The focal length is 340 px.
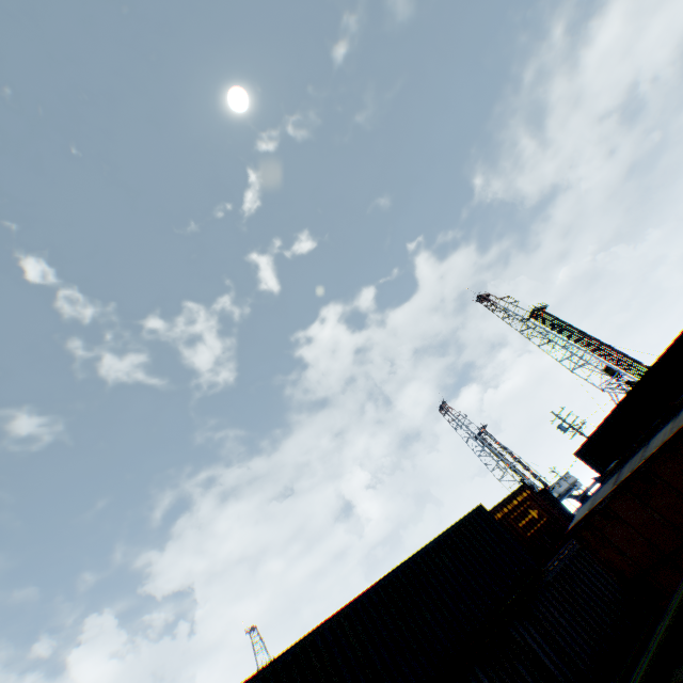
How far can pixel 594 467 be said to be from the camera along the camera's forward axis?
24.6 metres

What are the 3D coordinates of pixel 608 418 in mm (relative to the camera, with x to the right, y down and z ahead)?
(18237, 5278, 23297)

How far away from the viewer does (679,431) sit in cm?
800

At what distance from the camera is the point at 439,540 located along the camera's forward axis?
12.8 meters

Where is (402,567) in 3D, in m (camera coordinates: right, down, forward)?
(2.12, 7.81, 11.82)

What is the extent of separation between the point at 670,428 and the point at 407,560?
8821 mm

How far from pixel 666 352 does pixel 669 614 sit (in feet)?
79.6

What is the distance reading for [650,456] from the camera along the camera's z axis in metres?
8.56

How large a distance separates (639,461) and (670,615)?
8330mm

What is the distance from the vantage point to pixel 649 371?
2095 centimetres

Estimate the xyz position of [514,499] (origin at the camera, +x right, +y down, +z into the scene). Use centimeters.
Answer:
(905, 827, 1783)

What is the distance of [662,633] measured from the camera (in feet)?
8.00

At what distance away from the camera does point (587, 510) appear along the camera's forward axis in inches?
400

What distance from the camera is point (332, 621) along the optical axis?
1026cm

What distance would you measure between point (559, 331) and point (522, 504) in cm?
4538

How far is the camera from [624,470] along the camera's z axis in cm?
961
